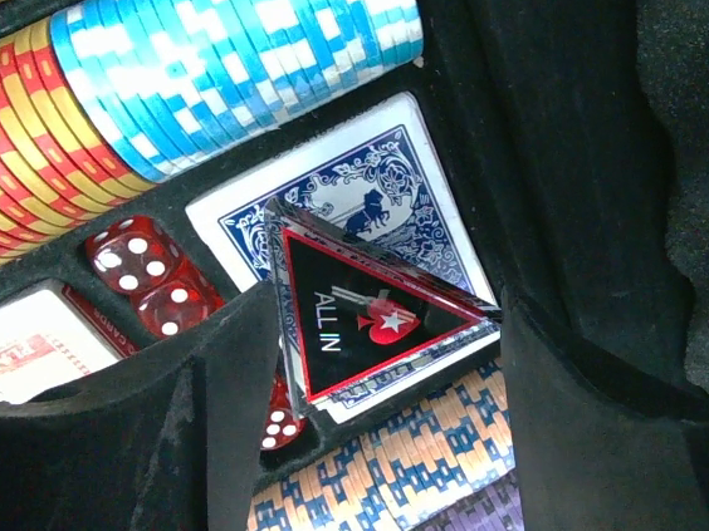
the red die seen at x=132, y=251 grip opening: 19 millimetres
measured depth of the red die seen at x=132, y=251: 137 millimetres
